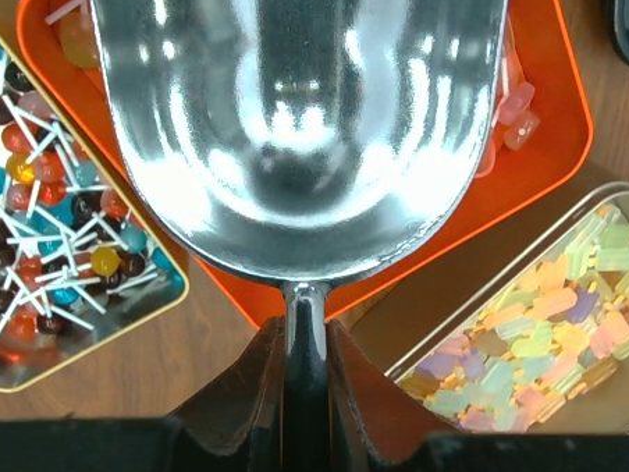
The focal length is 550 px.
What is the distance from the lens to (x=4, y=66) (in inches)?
9.28

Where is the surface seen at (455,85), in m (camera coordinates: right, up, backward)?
(0.022, 0.024, -0.087)

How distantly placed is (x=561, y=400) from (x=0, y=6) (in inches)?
16.65

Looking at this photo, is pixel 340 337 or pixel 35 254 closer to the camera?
pixel 340 337

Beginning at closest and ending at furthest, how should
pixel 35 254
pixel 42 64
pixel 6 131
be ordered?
pixel 42 64, pixel 6 131, pixel 35 254

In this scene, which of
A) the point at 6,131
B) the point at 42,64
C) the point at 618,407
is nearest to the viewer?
the point at 42,64

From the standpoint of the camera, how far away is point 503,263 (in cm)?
28.5

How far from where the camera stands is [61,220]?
0.264 metres

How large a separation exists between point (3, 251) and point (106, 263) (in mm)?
50

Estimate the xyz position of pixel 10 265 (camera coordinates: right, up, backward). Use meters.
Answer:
(-0.153, -0.015, -0.271)

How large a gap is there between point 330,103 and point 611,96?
0.281 meters

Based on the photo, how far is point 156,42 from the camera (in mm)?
83

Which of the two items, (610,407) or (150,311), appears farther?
(610,407)

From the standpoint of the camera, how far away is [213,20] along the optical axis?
0.270ft

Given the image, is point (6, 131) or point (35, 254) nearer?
point (6, 131)

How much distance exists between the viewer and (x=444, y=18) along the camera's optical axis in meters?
0.084

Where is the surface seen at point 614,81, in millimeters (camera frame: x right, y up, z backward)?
(165, 85, -305)

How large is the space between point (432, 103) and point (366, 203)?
0.019m

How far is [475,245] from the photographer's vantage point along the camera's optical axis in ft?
1.012

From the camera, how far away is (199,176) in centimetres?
8.9

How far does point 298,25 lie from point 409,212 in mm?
34

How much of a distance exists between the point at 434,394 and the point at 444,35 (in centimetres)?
33.1

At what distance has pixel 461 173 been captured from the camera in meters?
0.091
